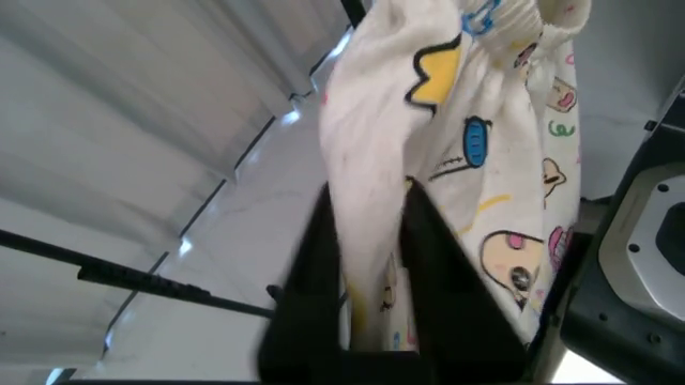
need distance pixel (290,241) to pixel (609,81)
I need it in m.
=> Roughly 1.20 m.
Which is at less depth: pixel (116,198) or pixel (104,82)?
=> I'd say pixel (104,82).
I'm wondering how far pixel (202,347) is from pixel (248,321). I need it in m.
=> Roughly 0.22 m in a straight line.
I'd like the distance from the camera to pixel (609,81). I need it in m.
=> It's roughly 1.08 m from the lens.
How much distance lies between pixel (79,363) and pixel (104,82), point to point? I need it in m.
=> Around 1.09 m, point to point.
